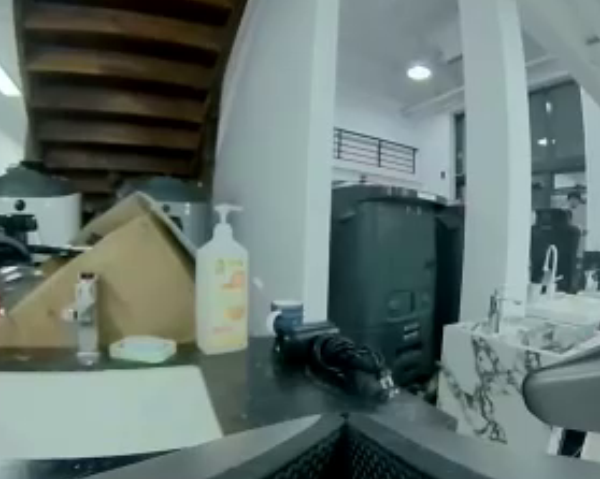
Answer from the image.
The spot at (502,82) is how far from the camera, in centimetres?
125.6 centimetres, roughly.
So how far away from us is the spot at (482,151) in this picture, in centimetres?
Its depth is about 135.1 centimetres.
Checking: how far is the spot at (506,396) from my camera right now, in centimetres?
Looks like 80.9 centimetres.
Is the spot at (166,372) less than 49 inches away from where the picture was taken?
yep
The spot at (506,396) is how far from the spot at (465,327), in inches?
Estimated: 11.5 inches.
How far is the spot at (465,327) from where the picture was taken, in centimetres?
Somewhere near 104.9 centimetres.
